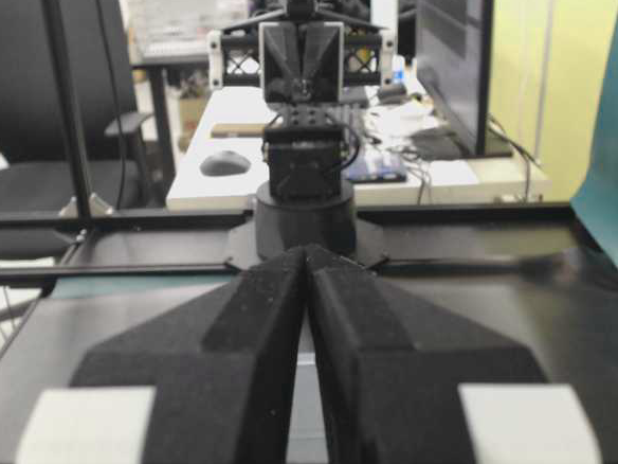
(1) For this image, determine the depth of the spot at (x=319, y=184). Give it in cm. Use a full sentence.
Solution: Measured from the camera, the spot at (x=319, y=184) is 75.8 centimeters away.
(2) What's the z-distance of the spot at (x=181, y=25) from the camera? Give it in cm. Use a full sentence.
Solution: The distance from the camera to the spot at (x=181, y=25) is 208.5 centimeters.
(3) Depth comparison between the spot at (x=267, y=230) and the spot at (x=421, y=209): which is farther? Use a full sentence.
Solution: In this photo, of the spot at (x=267, y=230) and the spot at (x=421, y=209), the more distant one is the spot at (x=421, y=209).
(4) How far away from the viewer does the spot at (x=558, y=259) sit? Give it in cm. Use a full sentence.
Solution: By my estimate, the spot at (x=558, y=259) is 83.6 centimeters from the camera.
(5) Determine whether the spot at (x=273, y=137) or the spot at (x=534, y=425) is closer to the camera. Use a full sentence.
Solution: Measured from the camera, the closer of the spot at (x=273, y=137) and the spot at (x=534, y=425) is the spot at (x=534, y=425).
